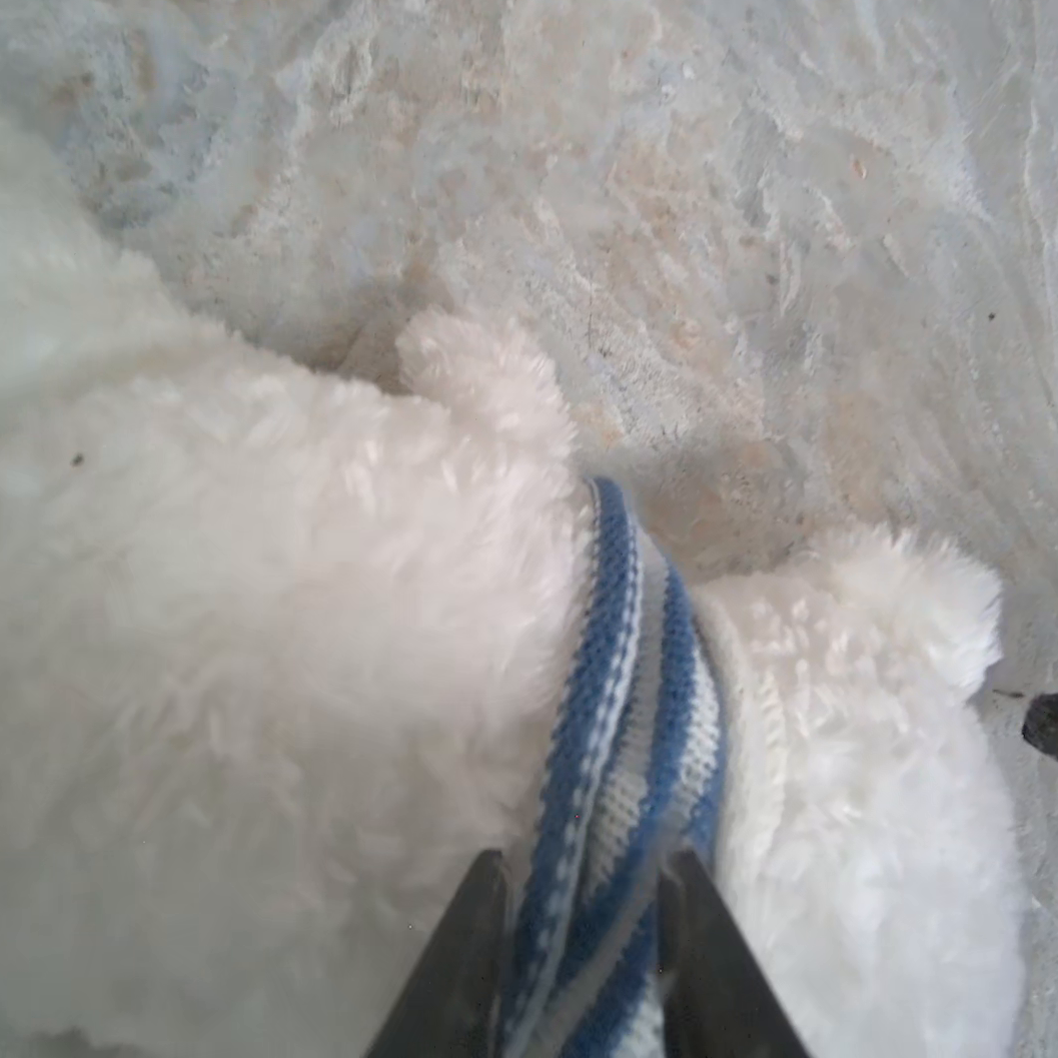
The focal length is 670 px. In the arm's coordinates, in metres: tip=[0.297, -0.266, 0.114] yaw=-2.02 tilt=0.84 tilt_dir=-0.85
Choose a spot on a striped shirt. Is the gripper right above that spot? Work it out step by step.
Striped shirt: pixel (627, 688)
Spot straight below the gripper: (577, 884)
Offset right in the image ≈ 0.010 m
Offset up in the image ≈ 0.025 m
Image right, in the arm's axes = (cos(yaw), sin(yaw)) = (cos(-2.02), sin(-2.02)) = (-0.434, -0.901)
Image up, in the arm's axes = (-sin(yaw), cos(yaw)) = (0.901, -0.434)
Move = offset right × image right + offset up × image up = 0.010 × (-0.434, -0.901) + 0.025 × (0.901, -0.434) = (0.018, -0.020) m
Goal = tip + move = (0.297, -0.266) + (0.018, -0.020) = (0.315, -0.286) m
Distance to move = √(0.018² + (-0.020)²) = 0.027 m
Lined up (within 0.02 m)? 0.027 ≥ 0.02, so no
